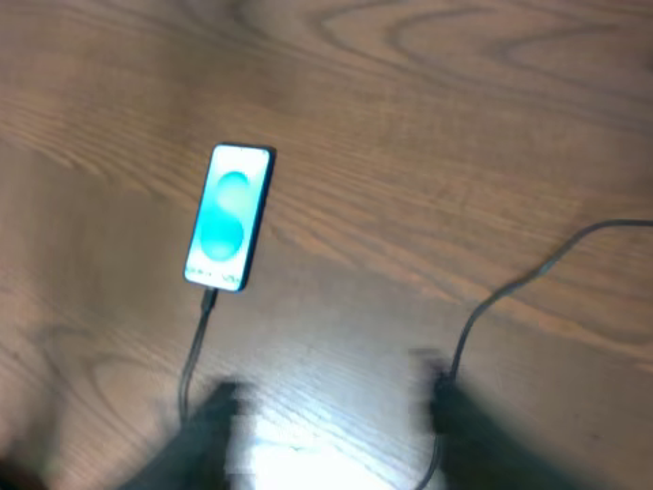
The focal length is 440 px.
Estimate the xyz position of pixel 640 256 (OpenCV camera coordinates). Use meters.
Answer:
(0.262, 0.010, 0.372)

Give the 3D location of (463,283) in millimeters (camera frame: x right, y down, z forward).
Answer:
(126, 36, 409)

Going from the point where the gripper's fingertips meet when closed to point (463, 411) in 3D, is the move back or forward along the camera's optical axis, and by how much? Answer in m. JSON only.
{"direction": "back", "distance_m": 0.017}

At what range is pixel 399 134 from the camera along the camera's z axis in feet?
1.464

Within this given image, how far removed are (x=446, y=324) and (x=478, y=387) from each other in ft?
0.196

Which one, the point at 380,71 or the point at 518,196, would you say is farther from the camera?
the point at 380,71

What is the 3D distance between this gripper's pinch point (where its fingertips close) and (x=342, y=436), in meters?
0.358

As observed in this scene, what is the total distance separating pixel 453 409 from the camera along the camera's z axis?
0.266 ft

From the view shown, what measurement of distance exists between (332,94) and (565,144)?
0.764 ft

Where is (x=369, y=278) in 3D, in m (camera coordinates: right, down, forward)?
(0.042, 0.033, 0.434)

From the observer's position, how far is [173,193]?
1.687 feet

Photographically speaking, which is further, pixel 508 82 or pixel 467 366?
pixel 508 82

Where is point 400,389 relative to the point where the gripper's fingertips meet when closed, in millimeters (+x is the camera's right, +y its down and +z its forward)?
(71, 100, 316)

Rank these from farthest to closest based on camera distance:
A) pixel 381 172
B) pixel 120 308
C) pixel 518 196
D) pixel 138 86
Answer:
pixel 138 86, pixel 120 308, pixel 381 172, pixel 518 196

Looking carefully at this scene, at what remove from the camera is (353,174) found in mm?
454

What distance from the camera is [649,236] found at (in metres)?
0.372

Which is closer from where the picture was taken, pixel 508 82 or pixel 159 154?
pixel 508 82

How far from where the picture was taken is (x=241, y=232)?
471mm

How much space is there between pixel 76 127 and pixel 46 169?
70mm

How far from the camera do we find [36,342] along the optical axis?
544 millimetres

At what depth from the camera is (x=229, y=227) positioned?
0.476 m

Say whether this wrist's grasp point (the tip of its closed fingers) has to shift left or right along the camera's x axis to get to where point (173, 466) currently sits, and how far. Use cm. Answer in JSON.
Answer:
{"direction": "left", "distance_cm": 2.0}

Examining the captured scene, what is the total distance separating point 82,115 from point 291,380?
1.454 feet

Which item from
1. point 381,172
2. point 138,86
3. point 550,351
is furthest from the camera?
point 138,86

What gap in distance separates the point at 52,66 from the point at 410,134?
0.515 meters

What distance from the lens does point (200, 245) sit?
48.5 centimetres

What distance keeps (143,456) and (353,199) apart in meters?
0.361
